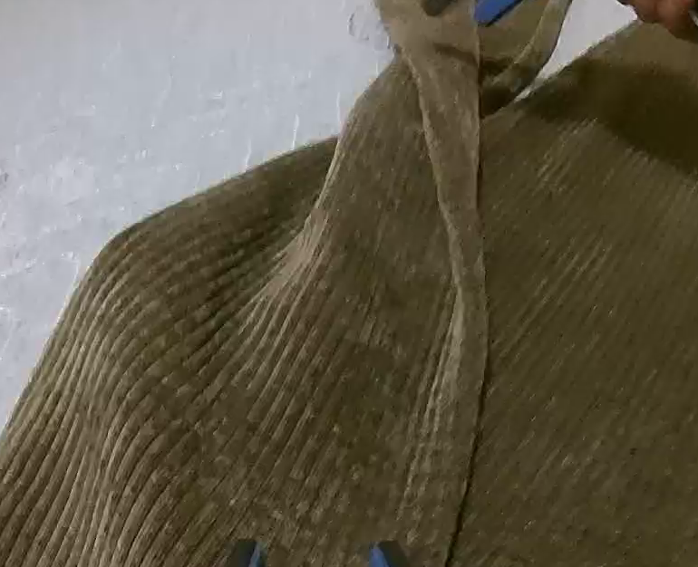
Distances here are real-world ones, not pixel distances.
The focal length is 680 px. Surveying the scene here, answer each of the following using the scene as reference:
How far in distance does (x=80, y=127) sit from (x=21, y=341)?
264 mm

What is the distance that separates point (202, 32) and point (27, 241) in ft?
1.154

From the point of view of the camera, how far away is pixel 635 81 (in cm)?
46.5

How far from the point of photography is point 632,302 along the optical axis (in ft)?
0.980

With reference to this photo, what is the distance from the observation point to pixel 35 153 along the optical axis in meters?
0.519

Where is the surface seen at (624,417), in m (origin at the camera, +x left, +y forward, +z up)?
(-0.110, 0.251, -0.050)

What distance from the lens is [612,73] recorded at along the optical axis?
472 mm

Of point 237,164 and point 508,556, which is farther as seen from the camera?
point 237,164

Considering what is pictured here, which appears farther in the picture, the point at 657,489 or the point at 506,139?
the point at 506,139

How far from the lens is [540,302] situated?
30.3 cm

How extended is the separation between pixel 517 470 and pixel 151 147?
365 mm

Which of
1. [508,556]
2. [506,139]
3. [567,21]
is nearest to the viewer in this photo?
[508,556]

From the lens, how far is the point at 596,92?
45.2cm

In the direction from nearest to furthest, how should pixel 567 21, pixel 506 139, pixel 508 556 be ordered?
pixel 508 556
pixel 506 139
pixel 567 21

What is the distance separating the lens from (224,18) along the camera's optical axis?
695 millimetres

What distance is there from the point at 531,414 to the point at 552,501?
1.55 inches

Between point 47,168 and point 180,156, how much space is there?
120mm

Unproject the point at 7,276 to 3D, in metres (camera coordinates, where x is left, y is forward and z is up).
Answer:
(0.214, 0.390, 0.011)

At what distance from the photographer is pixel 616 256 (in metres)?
0.324

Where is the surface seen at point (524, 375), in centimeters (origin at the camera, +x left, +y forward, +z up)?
(-7.2, 27.1, -3.6)

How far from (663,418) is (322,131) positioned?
301 mm

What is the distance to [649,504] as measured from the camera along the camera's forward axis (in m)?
0.220

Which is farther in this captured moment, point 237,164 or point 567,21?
point 567,21
